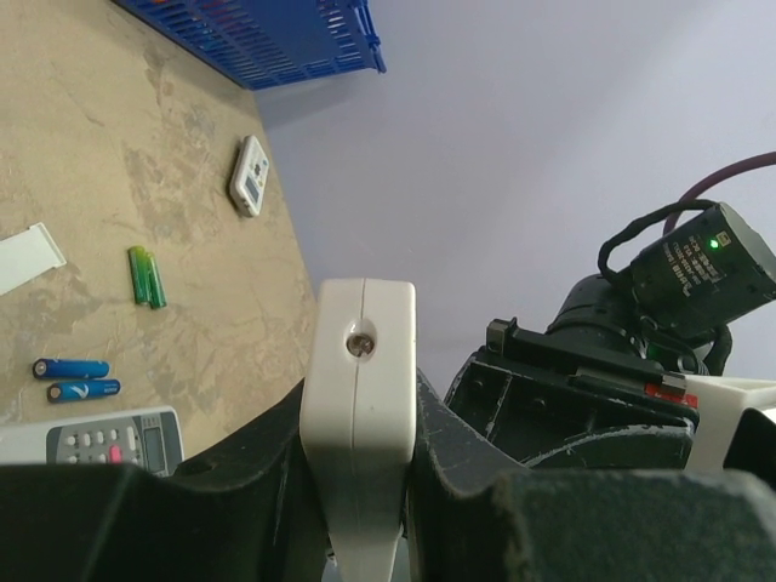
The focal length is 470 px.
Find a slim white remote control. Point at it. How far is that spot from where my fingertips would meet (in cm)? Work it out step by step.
Where the fingertips would meet: pixel (369, 373), depth ≈ 14.8 cm
Slim white remote control: pixel (359, 388), depth ≈ 8.1 cm
Forward = object depth - fingertip depth = 8.1 - 14.8 = -6.7 cm
Right of the fingertips ≈ 0.2 cm
Down from the fingertips ≈ -0.8 cm
Total distance = √(forward² + right² + down²) = √((-6.7)² + 0.2² + (-0.8)²) = 6.8 cm
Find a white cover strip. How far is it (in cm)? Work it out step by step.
Pixel: (28, 257)
Edges: (12, 236), (33, 278)
Span in pixels = √((33 - 12)² + (278 - 236)²) = 47 px
Actual span ≈ 2.5 cm
Depth = focal length · actual span / span in pixels = 470 · 2.5 / 47 = 25.0 cm
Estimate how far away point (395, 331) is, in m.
0.088
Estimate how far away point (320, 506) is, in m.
0.103
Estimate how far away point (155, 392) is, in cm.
33.6
